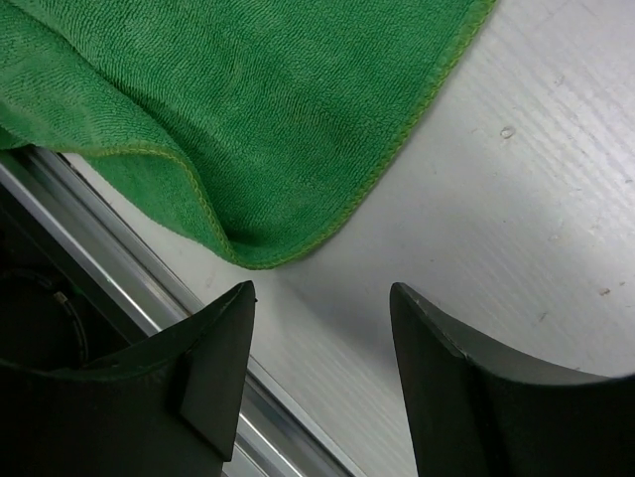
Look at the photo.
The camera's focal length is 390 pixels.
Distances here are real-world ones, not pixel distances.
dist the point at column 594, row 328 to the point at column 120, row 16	20.6cm
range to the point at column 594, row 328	13.8cm
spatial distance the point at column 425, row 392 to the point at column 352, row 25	11.8cm
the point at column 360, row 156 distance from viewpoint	14.3cm
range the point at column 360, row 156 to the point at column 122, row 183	10.4cm
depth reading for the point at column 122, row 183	16.8cm
